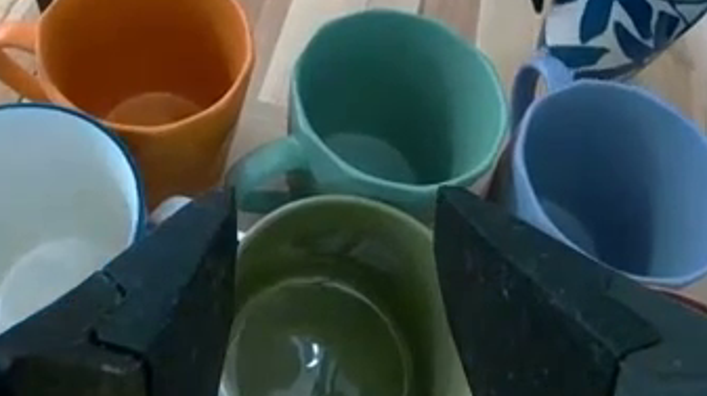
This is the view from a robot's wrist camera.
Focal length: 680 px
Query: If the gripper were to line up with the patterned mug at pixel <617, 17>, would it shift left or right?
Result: right
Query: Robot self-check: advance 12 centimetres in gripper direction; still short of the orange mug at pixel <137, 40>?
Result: yes
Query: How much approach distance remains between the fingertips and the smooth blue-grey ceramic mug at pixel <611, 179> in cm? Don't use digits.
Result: eighteen centimetres
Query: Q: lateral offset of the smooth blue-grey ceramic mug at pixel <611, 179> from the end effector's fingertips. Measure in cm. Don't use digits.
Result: right by fourteen centimetres
